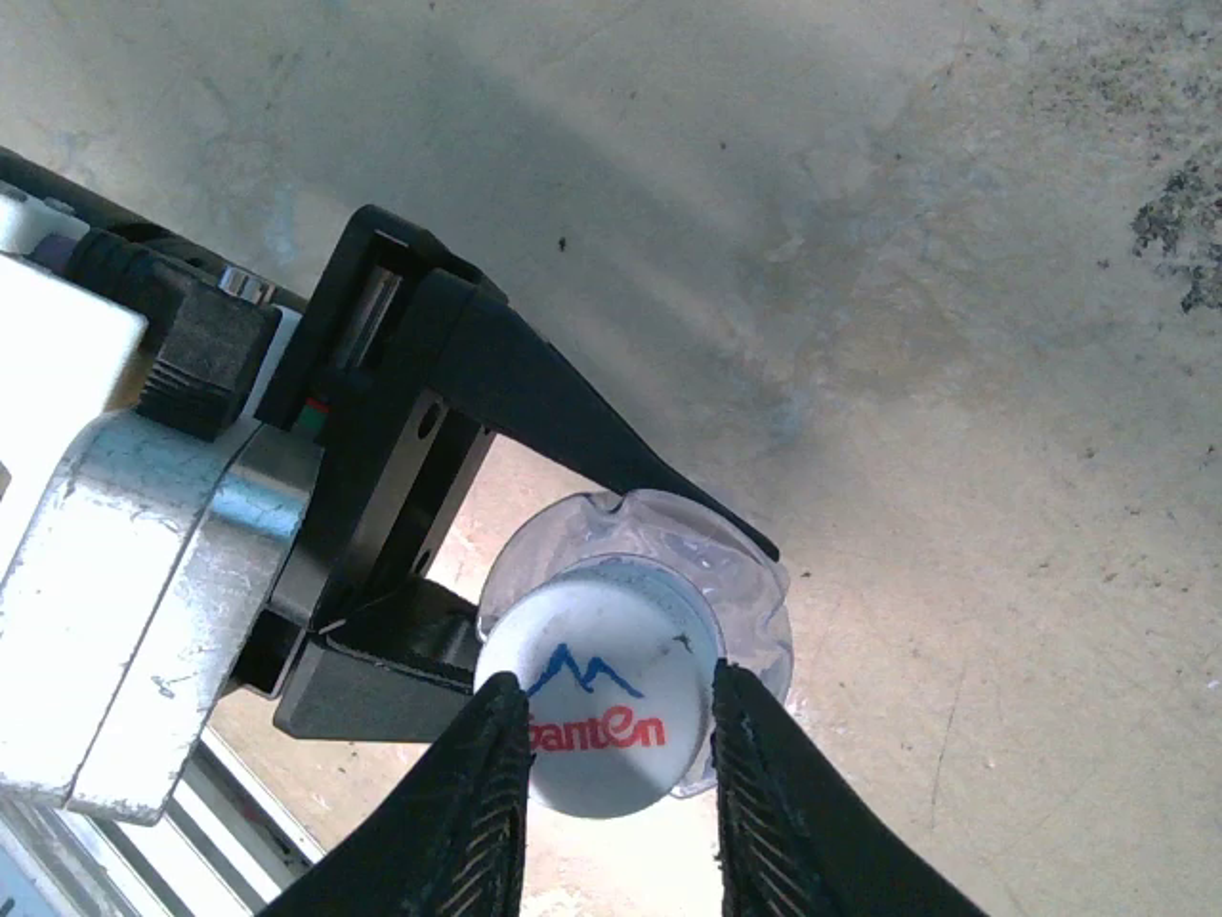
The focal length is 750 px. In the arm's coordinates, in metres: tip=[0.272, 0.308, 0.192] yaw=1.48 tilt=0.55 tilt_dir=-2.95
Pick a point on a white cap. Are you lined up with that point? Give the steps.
White cap: at (608, 648)
Spot straight below the gripper: (711, 562)
Error right in the image ≈ -0.002 m
Error up in the image ≈ 0.007 m (measured parallel to the ground, though from here the point appears below the landing spot)
Image right, in the arm's axes = (cos(yaw), sin(yaw)) = (cos(1.48), sin(1.48)) = (0.091, 0.996)
Image up, in the arm's axes = (-sin(yaw), cos(yaw)) = (-0.996, 0.091)
Move = error right × image right + error up × image up = -0.002 × (0.091, 0.996) + 0.007 × (-0.996, 0.091) = (-0.007, -0.001) m
Goal = tip + move = (0.272, 0.308) + (-0.007, -0.001) = (0.265, 0.307) m
Length of the move = √((-0.007)² + (-0.001)²) = 0.007 m
Lined up (within 0.02 m)? 0.007 < 0.02, so yes
